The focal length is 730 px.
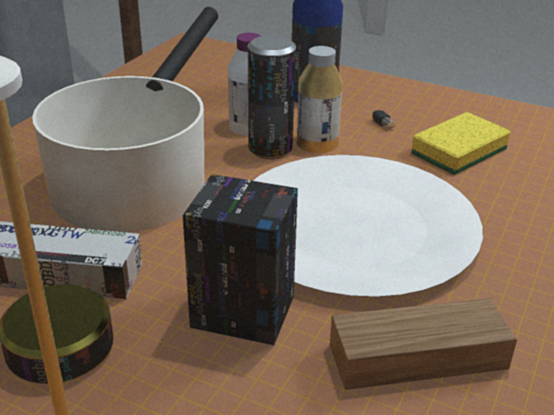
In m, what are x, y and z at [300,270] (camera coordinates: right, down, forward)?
(0.021, 0.057, 0.665)

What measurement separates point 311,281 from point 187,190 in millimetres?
177

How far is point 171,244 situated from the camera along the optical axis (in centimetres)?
71.5

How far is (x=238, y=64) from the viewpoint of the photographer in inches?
34.05

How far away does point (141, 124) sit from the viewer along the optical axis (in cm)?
84.5

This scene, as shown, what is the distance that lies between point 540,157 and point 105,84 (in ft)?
1.686

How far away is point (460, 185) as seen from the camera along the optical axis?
0.817m

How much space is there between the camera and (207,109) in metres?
0.966

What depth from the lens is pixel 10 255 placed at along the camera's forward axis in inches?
25.05

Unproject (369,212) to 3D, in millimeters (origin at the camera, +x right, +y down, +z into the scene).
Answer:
(96, 6, 761)

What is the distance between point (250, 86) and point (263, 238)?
318 mm

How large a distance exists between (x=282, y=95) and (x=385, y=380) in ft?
1.203

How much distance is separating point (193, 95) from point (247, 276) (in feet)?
0.929

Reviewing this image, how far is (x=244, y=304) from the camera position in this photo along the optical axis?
1.917 ft

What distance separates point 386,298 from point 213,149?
32.0 cm

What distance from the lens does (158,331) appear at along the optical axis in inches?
24.13

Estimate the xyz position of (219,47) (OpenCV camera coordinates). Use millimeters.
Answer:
(-90, -252, 1153)

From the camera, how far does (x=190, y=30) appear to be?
88.8cm
